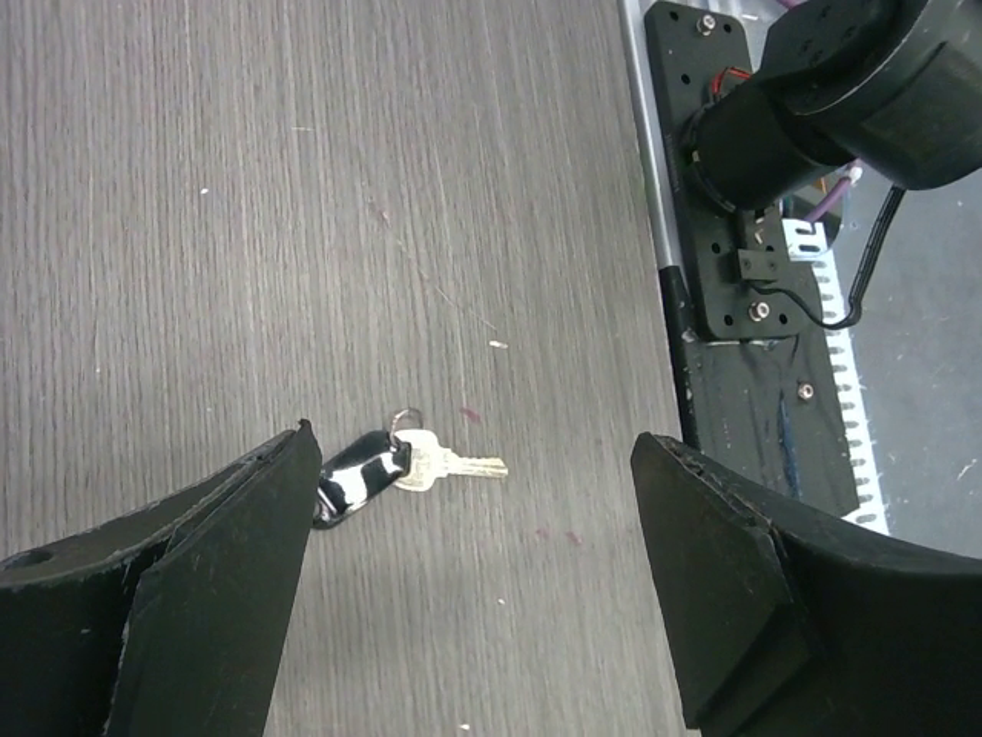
[request] Measure the sideways offset of the small silver key from the jaws. I need it in millimetres. Positive means right.
[reply] -20
[request] How far forward until the jaws are level with the small silver key (millimetres)?
[reply] 52
